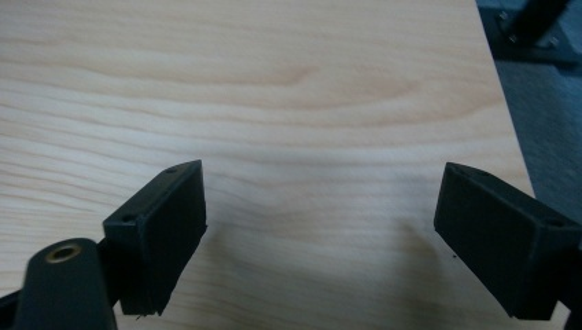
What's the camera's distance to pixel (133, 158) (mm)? Roughly 120 millimetres
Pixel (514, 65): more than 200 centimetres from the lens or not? No
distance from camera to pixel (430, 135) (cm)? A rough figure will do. Roughly 13 centimetres
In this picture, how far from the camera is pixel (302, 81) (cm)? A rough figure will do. Roughly 14 centimetres
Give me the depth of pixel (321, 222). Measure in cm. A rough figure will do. Roughly 11 centimetres
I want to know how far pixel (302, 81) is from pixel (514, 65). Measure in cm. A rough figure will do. Roughly 124 centimetres
